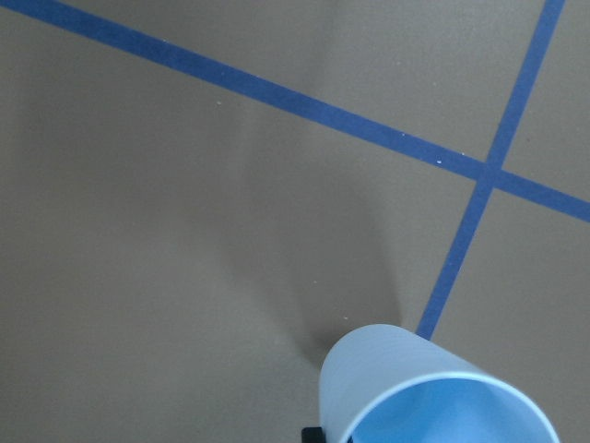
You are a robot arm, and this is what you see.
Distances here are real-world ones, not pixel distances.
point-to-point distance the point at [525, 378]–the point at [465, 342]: 5 centimetres
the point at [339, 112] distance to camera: 21 centimetres
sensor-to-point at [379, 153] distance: 21 centimetres
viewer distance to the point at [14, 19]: 18 centimetres
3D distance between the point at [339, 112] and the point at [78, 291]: 15 centimetres
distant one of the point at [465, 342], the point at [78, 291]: The point at [465, 342]
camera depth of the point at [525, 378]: 25 centimetres
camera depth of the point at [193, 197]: 21 centimetres
